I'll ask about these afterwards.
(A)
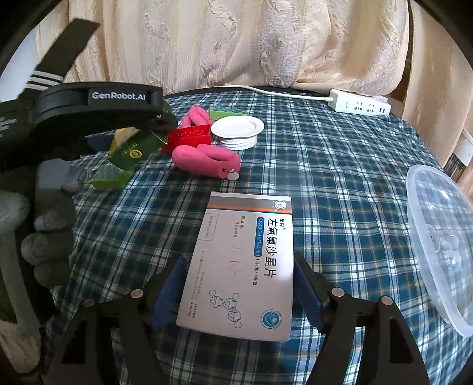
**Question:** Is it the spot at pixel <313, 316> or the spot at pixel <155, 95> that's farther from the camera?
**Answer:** the spot at pixel <155, 95>

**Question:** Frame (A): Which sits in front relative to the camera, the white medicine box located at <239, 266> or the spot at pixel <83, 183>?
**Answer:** the white medicine box located at <239, 266>

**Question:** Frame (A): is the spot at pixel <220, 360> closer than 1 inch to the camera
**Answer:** no

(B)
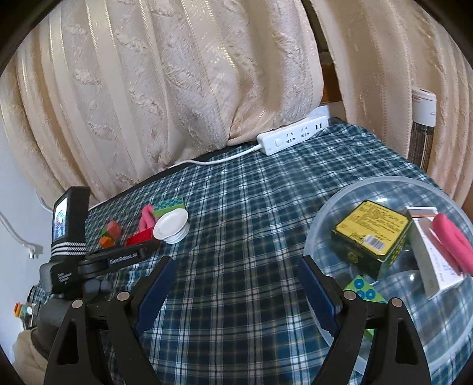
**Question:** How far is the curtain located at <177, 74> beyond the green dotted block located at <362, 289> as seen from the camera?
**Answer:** 6.3 inches

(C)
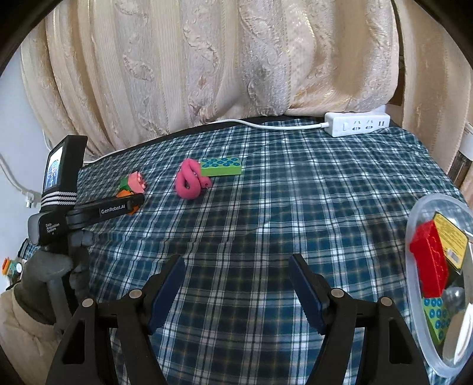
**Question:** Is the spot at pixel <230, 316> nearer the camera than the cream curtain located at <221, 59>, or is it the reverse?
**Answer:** the spot at pixel <230, 316>

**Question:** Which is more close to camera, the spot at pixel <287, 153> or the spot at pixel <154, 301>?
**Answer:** the spot at pixel <154, 301>

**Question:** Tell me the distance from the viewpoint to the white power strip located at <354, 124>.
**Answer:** 11.2 inches

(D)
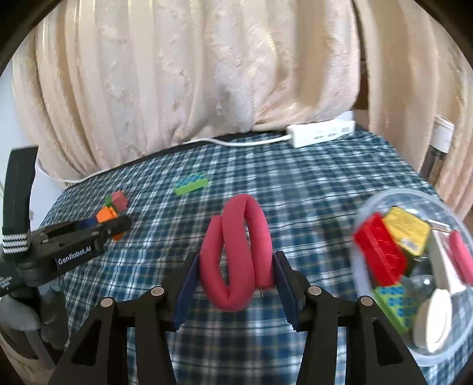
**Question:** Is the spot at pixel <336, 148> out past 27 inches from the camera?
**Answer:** no

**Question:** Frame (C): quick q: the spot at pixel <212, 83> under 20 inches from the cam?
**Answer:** yes

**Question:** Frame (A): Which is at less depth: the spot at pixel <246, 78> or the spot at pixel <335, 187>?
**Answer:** the spot at pixel <335, 187>

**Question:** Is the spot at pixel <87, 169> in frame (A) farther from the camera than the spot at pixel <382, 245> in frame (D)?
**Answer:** yes

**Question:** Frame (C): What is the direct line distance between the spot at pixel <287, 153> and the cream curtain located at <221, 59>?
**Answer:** 10.1 inches

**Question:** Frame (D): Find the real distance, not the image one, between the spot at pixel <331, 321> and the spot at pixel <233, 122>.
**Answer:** 16.8 inches

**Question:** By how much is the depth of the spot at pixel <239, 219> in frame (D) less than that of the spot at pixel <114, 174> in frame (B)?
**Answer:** 15.0 inches

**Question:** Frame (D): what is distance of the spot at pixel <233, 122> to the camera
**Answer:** 15.7 inches

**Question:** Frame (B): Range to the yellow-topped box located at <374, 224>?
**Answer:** 5.3 inches

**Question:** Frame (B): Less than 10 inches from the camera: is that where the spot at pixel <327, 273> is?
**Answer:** yes

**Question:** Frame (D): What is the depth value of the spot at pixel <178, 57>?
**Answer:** 12.0 inches

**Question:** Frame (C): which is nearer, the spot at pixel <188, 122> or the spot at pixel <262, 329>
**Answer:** the spot at pixel <262, 329>

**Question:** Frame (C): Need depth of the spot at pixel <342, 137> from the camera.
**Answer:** 11.8 inches

